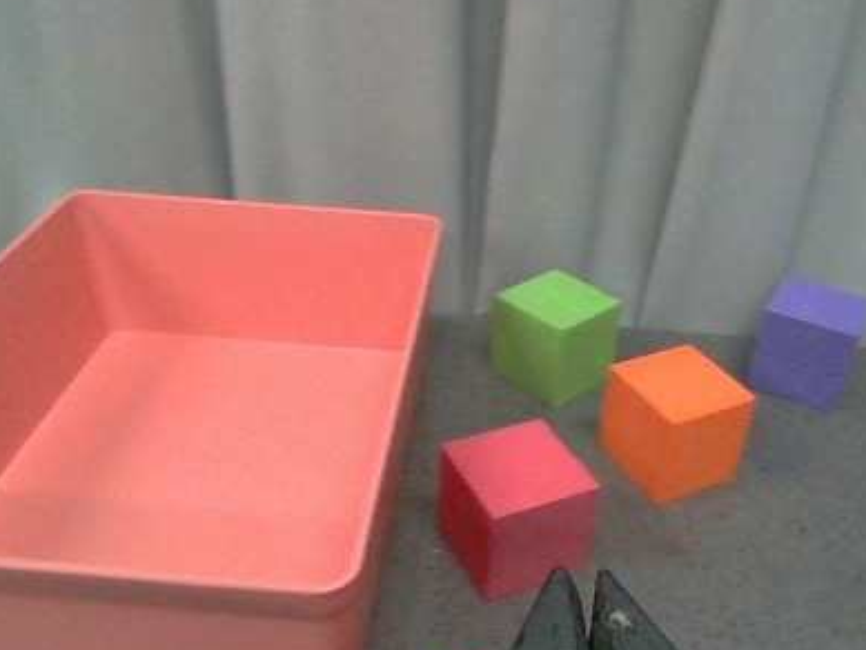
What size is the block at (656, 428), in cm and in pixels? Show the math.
True span ≈ 9.3 cm
Edge pixels: (602, 443), (753, 402)
Span in pixels = √((753 − 602)² + (443 − 402)²) = 156 px
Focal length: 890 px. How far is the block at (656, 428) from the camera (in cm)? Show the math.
Depth = focal length × true span ÷ span in pixels = 890 × 9.3 ÷ 156 = 53.1 cm
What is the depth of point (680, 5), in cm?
57.5
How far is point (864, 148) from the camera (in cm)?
60.9
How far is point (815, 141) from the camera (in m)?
0.60
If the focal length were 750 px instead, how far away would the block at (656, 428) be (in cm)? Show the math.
Depth = focal length × true span ÷ span in pixels = 750 × 9.3 ÷ 156 = 44.7 cm
